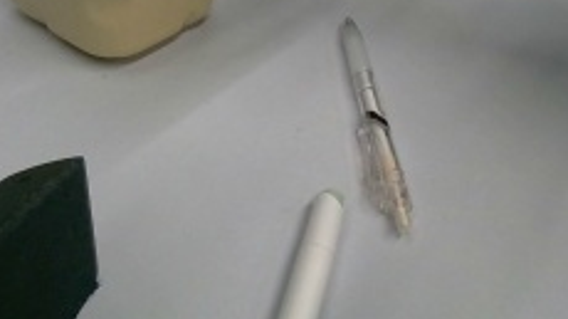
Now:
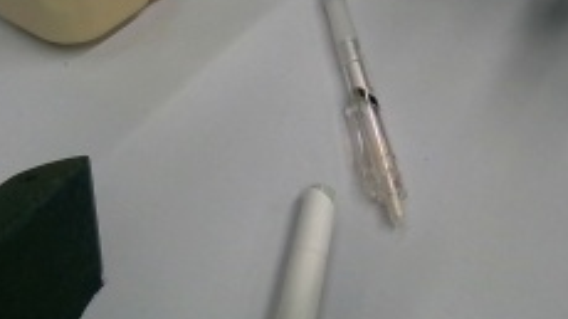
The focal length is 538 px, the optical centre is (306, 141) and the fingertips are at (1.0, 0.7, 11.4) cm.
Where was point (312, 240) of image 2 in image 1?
[321, 237]
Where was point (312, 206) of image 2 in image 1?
[322, 207]
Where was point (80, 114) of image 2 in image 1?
[109, 121]
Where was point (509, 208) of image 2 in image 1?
[514, 224]
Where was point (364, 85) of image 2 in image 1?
[376, 109]
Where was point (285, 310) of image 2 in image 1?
[289, 305]
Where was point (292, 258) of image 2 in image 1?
[300, 255]
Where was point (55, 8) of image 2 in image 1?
[100, 22]
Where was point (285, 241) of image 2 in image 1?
[294, 242]
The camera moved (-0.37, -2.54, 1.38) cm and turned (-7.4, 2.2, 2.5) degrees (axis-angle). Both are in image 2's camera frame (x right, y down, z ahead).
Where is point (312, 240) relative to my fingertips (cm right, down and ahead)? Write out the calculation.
Match in image 1: (321, 237)
Lens distortion: small
With the camera's turn undone = (321, 237) rotated by (7.4, -2.2, -2.5) degrees = (303, 166)
Shift in y = 166 - 240 = -74 px
Pixels from centre = 166 - 141 = 25 px
Depth = (focal length * move down - pixels from centre * move ahead) / shift = (538 * (-2.54) - 25 * 1.38) / (-74) = (-1366.52 - 34.5) / (-74) = -1401.02 / (-74) = 18.9 cm
Right of the camera = (x - centre x) * depth / focal length = (312 - 306) * 18.9 / 538 = 0.2 cm
Down from the camera = (y - centre y) * depth / focal length = (240 - 141) * 18.9 / 538 = 3.5 cm
From the fingertips = (right, down, depth) - fingertips = (0.2, 3.5, 18.9) - (1.0, 0.7, 11.4) = (-0.8, 2.8, 7.5) cm
Between the fingers? no
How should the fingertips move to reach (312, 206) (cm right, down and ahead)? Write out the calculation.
Match in image 1: (322, 207)
Lens distortion: small
With the camera's turn undone = (322, 207) rotated by (7.4, -2.2, -2.5) degrees = (303, 137)
Shift in y = 137 - 206 = -69 px
Pixels from centre = 137 - 141 = -4 px
Depth = (focal length * move down - pixels from centre * move ahead) / shift = (538 * (-2.54) - (-4) * 1.38) / (-69) = (-1366.52 - (-5.52)) / (-69) = -1361 / (-69) = 19.7 cm
Right of the camera = (x - centre x) * depth / focal length = (312 - 306) * 19.7 / 538 = 0.2 cm
Down from the camera = (y - centre y) * depth / focal length = (206 - 141) * 19.7 / 538 = 2.4 cm
From the fingertips = (right, down, depth) - fingertips = (0.2, 2.4, 19.7) - (1.0, 0.7, 11.4) = (-0.8, 1.7, 8.3) cm
Between the fingers? no
